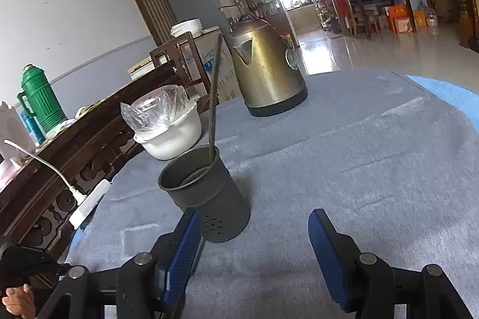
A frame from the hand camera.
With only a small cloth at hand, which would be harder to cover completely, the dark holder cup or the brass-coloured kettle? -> the brass-coloured kettle
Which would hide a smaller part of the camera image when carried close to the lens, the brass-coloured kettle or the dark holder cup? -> the dark holder cup
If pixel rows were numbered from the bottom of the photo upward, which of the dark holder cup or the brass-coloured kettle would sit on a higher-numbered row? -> the brass-coloured kettle
